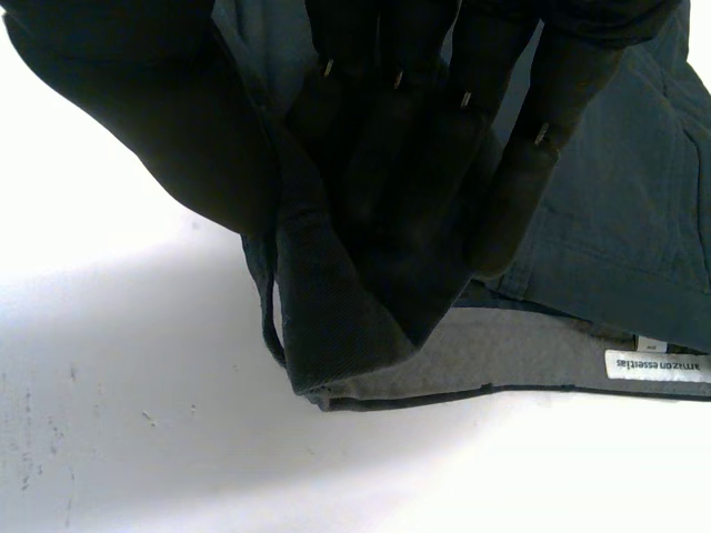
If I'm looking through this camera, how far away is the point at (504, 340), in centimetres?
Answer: About 26.3 cm.
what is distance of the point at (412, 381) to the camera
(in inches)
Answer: About 9.8 in.
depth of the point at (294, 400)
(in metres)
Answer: About 0.256 m.
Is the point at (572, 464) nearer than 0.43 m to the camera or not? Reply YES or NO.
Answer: YES.
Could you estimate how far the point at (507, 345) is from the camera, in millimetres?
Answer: About 263 mm.
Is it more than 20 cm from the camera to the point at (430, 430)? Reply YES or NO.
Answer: YES.
